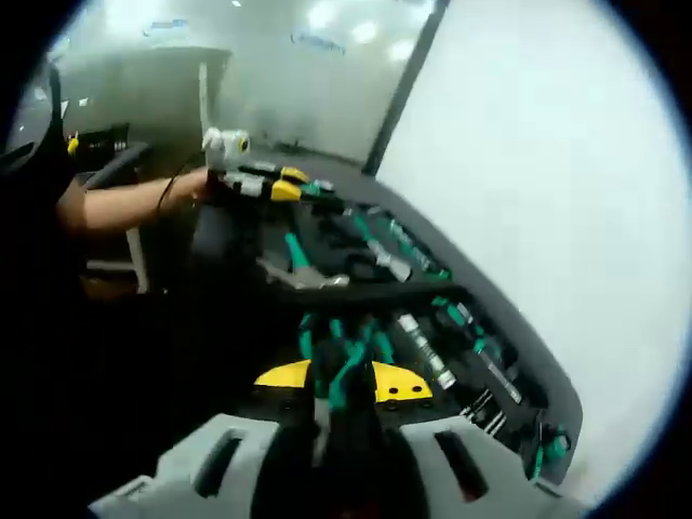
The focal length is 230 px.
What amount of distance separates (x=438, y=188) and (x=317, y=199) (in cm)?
49.1

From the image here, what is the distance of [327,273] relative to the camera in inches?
11.09

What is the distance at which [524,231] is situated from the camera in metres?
0.464

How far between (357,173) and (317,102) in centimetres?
36.3

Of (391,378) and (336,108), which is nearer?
(391,378)

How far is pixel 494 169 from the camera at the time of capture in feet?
1.743

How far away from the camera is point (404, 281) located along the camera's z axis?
0.322 meters

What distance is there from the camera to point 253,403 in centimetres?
6.6

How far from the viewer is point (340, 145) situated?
0.957 metres

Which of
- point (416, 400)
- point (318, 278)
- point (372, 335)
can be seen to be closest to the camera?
point (416, 400)

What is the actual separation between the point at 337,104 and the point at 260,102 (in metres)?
0.329

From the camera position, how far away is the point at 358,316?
245mm

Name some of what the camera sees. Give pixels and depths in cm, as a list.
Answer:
- toolbox (357, 292): 27.0 cm

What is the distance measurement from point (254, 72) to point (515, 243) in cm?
106.7

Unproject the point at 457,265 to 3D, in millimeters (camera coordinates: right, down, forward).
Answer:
(268, 15, 491)

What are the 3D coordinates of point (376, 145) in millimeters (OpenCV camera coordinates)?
(157, -544, 989)

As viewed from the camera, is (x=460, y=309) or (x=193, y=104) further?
(x=193, y=104)

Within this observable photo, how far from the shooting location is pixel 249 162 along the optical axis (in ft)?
1.236
